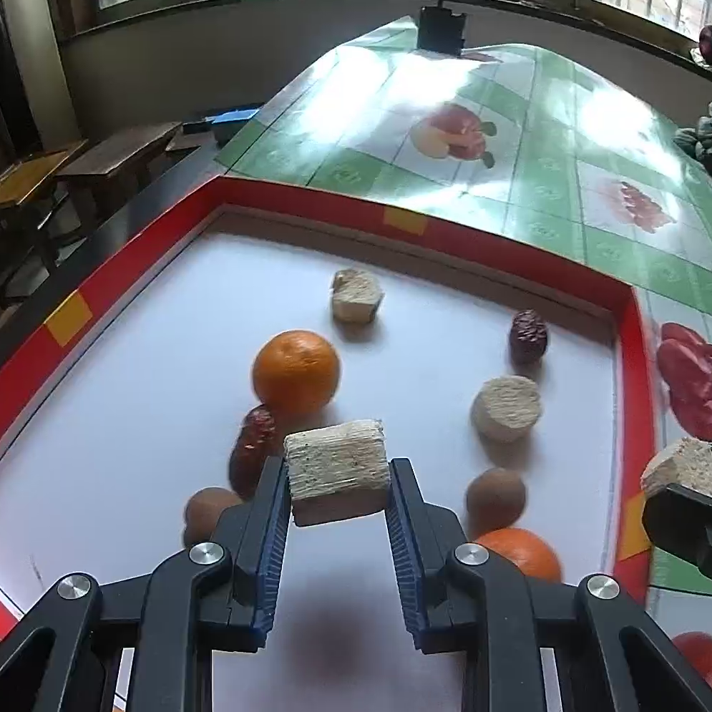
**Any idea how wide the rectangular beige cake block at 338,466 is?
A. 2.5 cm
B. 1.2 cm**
A

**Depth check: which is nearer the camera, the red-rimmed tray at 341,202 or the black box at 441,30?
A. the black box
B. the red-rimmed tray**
B

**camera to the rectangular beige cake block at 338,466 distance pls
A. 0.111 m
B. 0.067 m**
A

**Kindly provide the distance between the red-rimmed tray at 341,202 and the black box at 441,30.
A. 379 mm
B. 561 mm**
A

